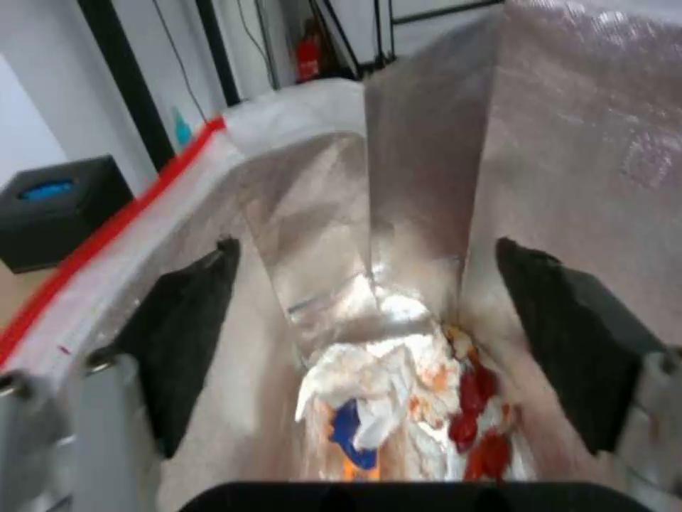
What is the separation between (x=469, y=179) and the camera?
30.9cm

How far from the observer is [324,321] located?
1.189ft

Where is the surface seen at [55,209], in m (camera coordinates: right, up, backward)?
(-0.493, 0.061, -0.588)

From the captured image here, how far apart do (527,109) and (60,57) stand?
0.828 metres

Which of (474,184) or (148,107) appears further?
(148,107)

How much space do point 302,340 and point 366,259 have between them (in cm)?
9.5

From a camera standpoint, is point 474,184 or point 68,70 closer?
point 474,184

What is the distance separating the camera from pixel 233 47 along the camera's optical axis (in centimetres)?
160.3

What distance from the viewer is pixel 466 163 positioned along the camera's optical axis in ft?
0.973

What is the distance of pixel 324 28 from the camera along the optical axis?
2.519 meters

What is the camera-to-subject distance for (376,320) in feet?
1.223

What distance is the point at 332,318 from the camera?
36.4cm

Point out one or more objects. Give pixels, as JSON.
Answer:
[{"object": "clear tray", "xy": [318, 452]}]

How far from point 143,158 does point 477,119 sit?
0.880 m

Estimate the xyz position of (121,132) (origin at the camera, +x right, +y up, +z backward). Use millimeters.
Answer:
(-527, 223, -818)

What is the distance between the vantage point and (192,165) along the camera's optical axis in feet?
0.701

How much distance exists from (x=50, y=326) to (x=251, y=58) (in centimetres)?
168.6

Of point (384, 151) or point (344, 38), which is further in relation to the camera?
point (344, 38)
